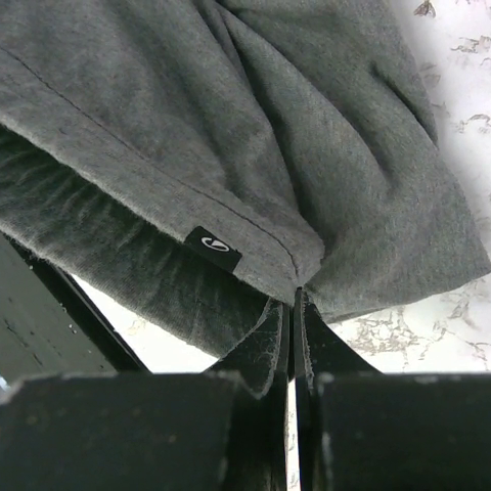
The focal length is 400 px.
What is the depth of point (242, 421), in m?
0.040
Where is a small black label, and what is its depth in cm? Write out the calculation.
Location: (201, 240)
Edges: (190, 234), (237, 265)
Apparent size = sqrt((237 - 190)**2 + (265 - 234)**2) = 56 px
Real size ~ 1.9 cm
Distance = focal length * real size / apparent size = 400 * 1.9 / 56 = 13.6 cm
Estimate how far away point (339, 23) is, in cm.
19.2
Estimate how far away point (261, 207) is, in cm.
17.0
